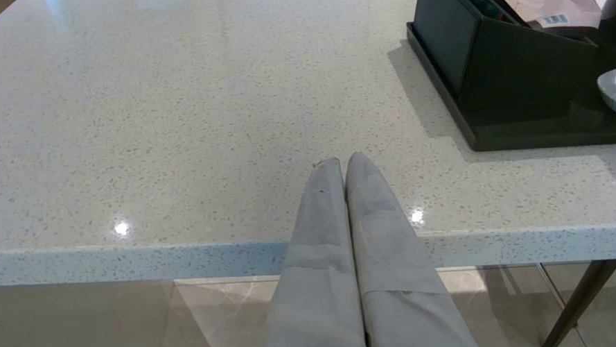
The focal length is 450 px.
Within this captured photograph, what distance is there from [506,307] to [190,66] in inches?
45.41

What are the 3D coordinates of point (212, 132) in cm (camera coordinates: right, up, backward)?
(-8.8, 3.7, -41.4)

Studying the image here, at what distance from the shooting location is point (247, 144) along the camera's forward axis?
1.315ft

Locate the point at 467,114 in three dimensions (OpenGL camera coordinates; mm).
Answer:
(150, 55, -429)

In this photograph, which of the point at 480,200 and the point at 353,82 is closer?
the point at 480,200

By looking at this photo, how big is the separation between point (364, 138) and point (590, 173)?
18.9 cm

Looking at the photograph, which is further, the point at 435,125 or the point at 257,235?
the point at 435,125

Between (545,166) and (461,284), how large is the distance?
105.1 cm

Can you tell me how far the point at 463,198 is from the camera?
13.75 inches

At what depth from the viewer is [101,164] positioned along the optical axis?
0.377 m

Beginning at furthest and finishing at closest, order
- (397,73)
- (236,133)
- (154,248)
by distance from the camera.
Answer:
(397,73), (236,133), (154,248)

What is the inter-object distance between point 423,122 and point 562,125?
12.8cm

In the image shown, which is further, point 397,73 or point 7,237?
point 397,73

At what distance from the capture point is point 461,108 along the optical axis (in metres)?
0.435

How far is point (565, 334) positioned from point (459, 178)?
1.020 metres

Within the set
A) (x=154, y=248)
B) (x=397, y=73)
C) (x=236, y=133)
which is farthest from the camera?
(x=397, y=73)

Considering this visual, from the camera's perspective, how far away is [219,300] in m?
1.336

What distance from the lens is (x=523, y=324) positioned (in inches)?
48.75

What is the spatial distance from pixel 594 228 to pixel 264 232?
23.9 cm

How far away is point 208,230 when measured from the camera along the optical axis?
32.0cm

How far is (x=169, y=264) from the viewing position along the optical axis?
314mm

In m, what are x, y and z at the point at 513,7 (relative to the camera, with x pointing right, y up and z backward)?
(0.198, 0.160, -0.444)

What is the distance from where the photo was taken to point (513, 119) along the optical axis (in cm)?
42.8
